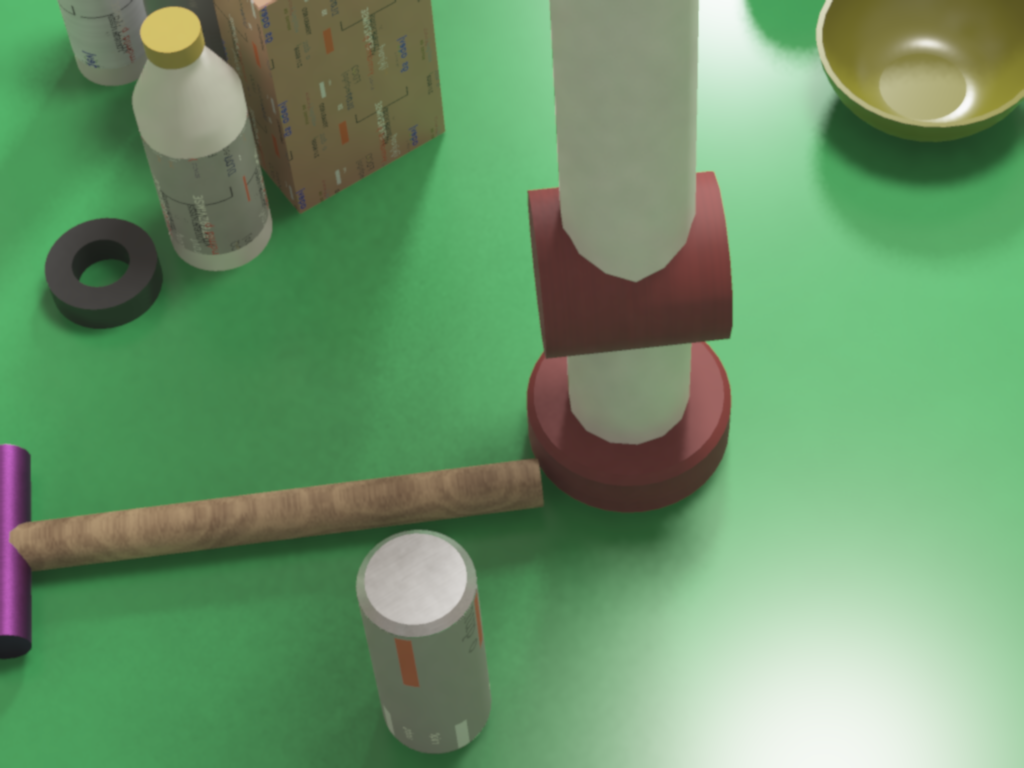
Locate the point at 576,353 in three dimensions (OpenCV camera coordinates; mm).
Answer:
(30, -14, 1052)

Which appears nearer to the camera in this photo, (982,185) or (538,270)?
(538,270)

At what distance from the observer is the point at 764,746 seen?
1084mm

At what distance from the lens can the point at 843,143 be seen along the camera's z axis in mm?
1280

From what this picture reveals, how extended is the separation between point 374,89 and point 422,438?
0.642 ft

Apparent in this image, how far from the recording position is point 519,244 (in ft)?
4.106

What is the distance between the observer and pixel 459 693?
1.038 m

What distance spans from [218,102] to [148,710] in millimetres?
308

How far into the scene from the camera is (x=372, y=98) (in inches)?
48.56

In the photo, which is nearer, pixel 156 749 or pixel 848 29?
pixel 156 749

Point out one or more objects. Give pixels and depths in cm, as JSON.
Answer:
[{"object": "bowl", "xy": [925, 63], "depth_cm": 130.3}]

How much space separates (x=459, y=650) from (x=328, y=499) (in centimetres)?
16.3

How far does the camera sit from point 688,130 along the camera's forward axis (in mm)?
964

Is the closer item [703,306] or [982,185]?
[703,306]

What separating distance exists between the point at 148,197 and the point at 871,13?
429 millimetres

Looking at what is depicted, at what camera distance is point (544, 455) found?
45.26 inches

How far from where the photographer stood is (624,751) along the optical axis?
3.562 ft

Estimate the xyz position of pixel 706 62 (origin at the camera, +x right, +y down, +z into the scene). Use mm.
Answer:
(113, -187, 1316)
